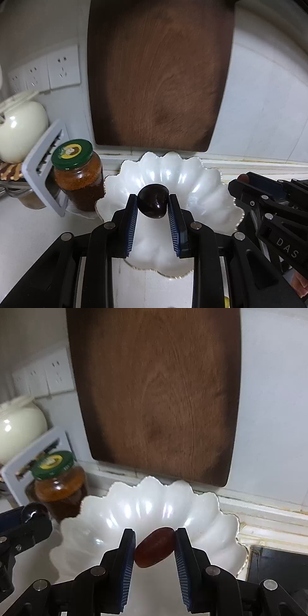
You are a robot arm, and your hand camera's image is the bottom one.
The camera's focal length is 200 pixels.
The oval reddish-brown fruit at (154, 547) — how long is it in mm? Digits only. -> 32
